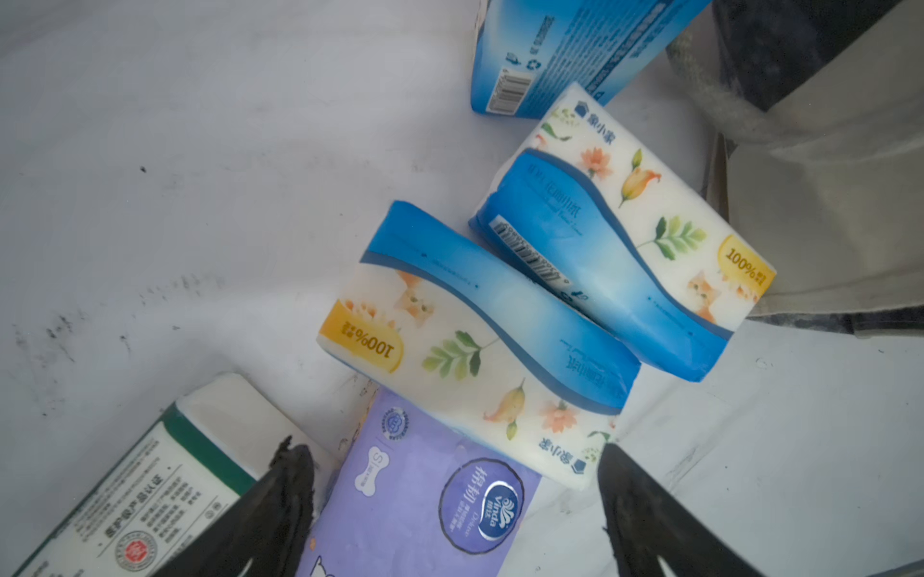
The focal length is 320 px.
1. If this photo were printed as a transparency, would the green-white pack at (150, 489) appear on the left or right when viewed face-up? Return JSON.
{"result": "left"}
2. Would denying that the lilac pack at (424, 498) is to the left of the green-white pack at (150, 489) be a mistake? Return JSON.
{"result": "no"}
